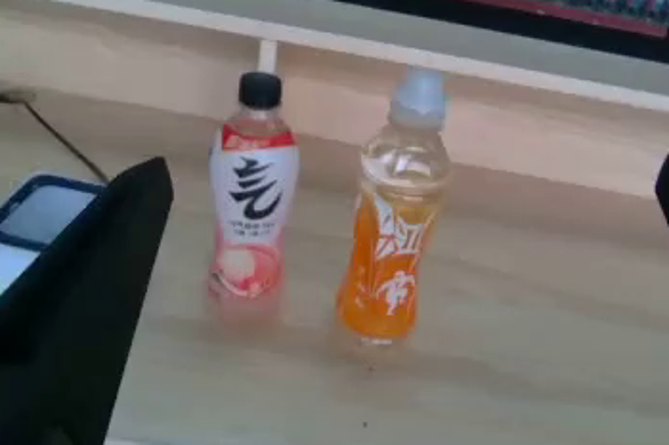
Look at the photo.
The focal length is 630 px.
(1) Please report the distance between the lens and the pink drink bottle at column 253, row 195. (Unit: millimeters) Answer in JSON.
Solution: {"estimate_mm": 409}
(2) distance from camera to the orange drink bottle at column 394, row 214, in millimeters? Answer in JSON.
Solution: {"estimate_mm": 415}
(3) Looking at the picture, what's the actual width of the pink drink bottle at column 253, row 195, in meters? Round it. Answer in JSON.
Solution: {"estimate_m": 0.06}
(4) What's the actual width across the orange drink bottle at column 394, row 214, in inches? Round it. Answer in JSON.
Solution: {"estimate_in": 2}
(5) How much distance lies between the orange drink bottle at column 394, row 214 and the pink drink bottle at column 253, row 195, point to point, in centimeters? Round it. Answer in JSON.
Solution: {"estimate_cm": 9}
